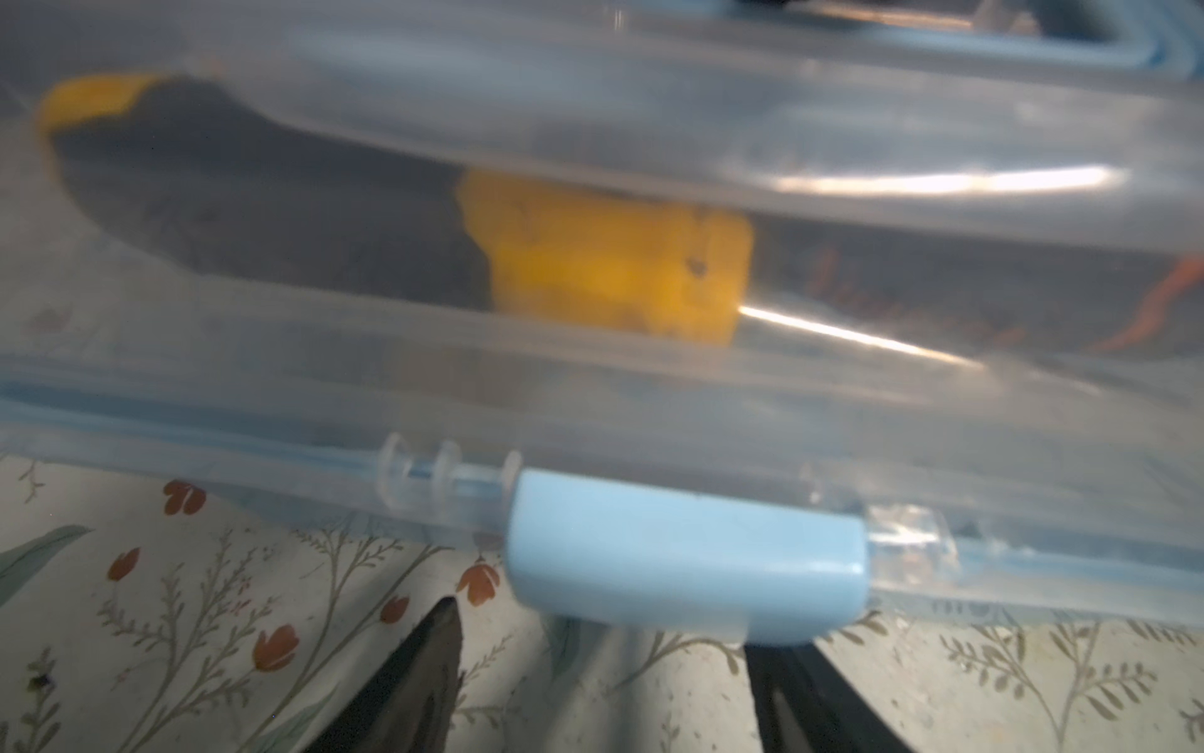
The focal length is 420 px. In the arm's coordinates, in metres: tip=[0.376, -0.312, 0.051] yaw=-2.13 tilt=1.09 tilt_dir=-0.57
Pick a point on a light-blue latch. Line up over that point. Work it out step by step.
Light-blue latch: at (684, 560)
Going straight down, the gripper lands at: (599, 621)
Offset right in the image ~ 0.011 m
Offset up in the image ~ 0.001 m
Image right, in the arm's axes = (cos(yaw), sin(yaw)) = (cos(-2.13), sin(-2.13)) = (-0.531, -0.848)
Image up, in the arm's axes = (-sin(yaw), cos(yaw)) = (0.848, -0.531)
Move = offset right * image right + offset up * image up = 0.011 * (-0.531, -0.848) + 0.001 * (0.848, -0.531) = (-0.005, -0.010) m
Target = tip + move = (0.376, -0.312) + (-0.005, -0.010) = (0.371, -0.322) m
Distance to move = sqrt((-0.005)**2 + (-0.010)**2) = 0.011 m
Lined up to begin with (within 0.02 m)? 0.011 < 0.02, so yes
